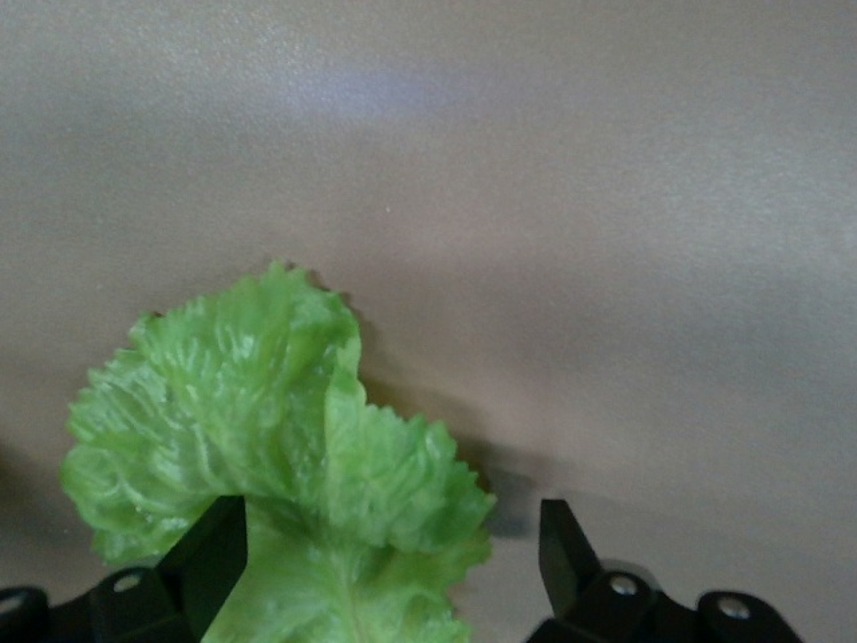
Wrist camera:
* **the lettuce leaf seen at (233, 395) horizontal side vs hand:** Left.
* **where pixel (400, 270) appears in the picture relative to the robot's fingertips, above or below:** Above.
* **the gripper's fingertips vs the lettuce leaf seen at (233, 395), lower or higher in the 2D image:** Lower.
